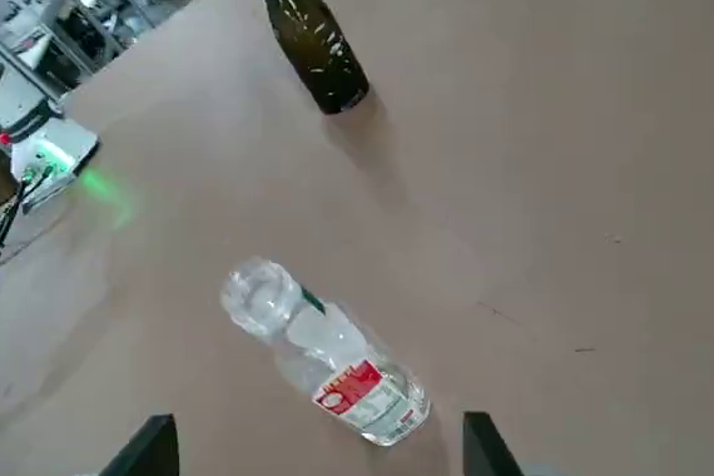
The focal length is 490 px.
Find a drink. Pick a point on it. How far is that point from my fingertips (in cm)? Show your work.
Where the fingertips would meet: pixel (324, 415), depth ~ 15.6 cm
Drink: pixel (326, 353), depth ~ 29.7 cm
Forward = object depth - fingertip depth = 29.7 - 15.6 = 14.1 cm
Right of the fingertips ~ -0.7 cm
Down from the fingertips ~ 1.2 cm
Total distance = sqrt(forward**2 + right**2 + down**2) = sqrt(14.1**2 + (-0.7)**2 + 1.2**2) = 14.2 cm
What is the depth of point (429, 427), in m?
0.381
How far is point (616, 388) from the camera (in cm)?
33.4
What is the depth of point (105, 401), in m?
0.581
